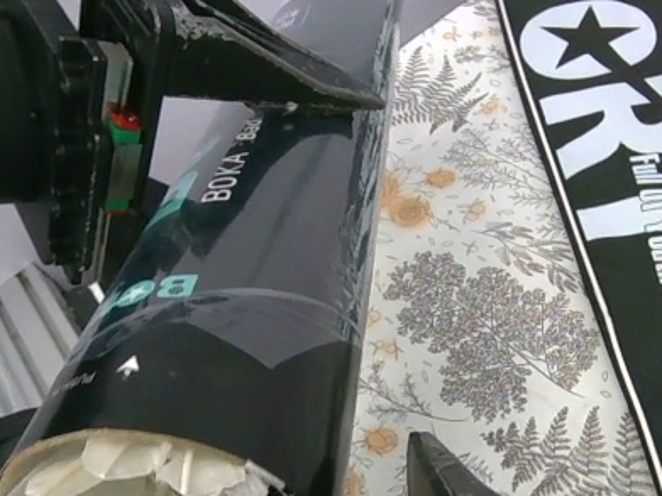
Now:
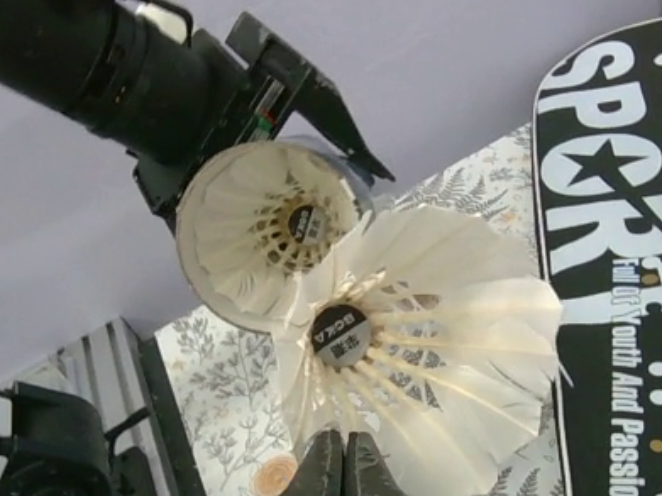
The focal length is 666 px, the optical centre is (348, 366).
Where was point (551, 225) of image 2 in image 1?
[549, 118]
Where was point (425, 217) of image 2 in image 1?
moved
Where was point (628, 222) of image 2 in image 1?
[637, 110]
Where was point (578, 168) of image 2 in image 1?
[563, 45]
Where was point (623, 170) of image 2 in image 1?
[615, 45]
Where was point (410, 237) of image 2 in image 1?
moved
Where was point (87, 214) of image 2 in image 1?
out of view
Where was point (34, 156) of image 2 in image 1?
out of view
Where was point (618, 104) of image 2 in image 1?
out of view
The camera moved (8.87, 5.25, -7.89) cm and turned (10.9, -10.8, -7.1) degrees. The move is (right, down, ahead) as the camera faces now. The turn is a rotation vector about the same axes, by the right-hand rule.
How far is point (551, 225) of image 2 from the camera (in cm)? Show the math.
In image 1: (549, 118)
Lens distortion: small
Without the rotation = (549, 118) rotated by (-10.9, 10.8, 7.1) degrees = (705, 275)
Disparity in x = 705 - 551 = 154 px
Pixels from centre = 705 - 348 = 357 px
Depth = (focal length * move right - pixels from centre * move ahead) / disparity = (666 * 8.87 - 357 * (-7.89)) / 154 = (5907.42 - (-2816.73)) / 154 = 8724.15 / 154 = 56.7 cm
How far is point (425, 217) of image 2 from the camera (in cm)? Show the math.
In image 1: it moved, so can't triangulate
Depth by eye ~ 14.7 cm
